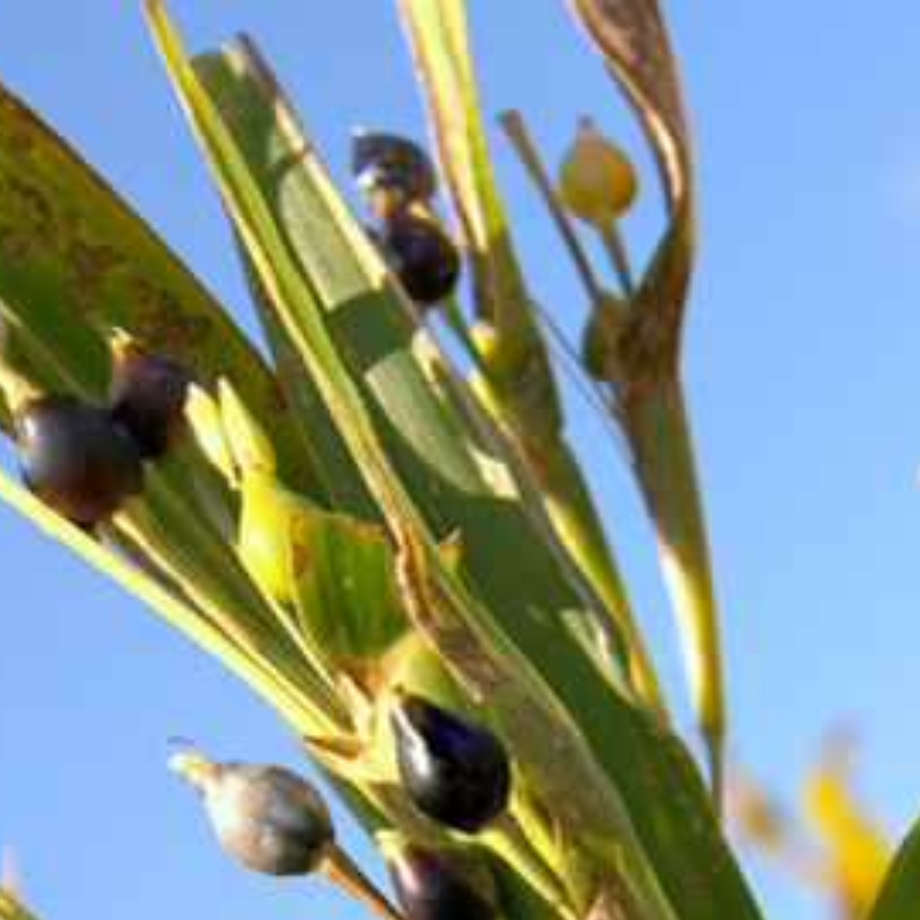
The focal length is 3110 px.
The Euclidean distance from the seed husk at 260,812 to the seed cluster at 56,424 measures 3 cm.
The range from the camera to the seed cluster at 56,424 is 20 cm.
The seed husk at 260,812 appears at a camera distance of 20 cm.
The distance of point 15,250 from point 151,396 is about 3 cm.
